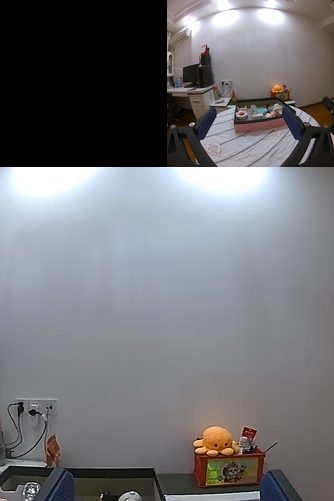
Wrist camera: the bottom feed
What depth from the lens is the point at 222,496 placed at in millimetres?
1142

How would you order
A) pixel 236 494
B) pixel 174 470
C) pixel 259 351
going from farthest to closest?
1. pixel 259 351
2. pixel 174 470
3. pixel 236 494

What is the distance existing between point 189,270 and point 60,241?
75.0 centimetres

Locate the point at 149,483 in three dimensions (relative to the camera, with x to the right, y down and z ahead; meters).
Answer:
(-0.032, 0.268, 0.489)

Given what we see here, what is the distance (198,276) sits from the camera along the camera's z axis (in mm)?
1613

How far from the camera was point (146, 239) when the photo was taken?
162.5cm

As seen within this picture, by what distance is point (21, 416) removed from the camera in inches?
56.66

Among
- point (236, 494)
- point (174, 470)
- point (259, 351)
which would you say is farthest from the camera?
point (259, 351)

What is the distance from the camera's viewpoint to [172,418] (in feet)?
4.918

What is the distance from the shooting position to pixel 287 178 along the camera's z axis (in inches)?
69.21

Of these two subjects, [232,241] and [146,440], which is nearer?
[146,440]

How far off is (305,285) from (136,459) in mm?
1404

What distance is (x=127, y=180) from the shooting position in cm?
167.4

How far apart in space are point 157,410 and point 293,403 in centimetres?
77.1

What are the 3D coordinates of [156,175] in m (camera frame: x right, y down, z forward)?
(-0.063, -1.009, 1.690)

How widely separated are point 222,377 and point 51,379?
0.911 m

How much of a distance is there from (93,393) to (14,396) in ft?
1.511

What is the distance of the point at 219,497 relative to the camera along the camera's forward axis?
3.711ft

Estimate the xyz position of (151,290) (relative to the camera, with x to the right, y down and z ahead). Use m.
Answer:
(-0.081, -0.234, 1.585)

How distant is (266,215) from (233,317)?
0.726 metres

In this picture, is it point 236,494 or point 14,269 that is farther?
point 14,269

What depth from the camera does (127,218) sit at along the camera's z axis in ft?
5.370
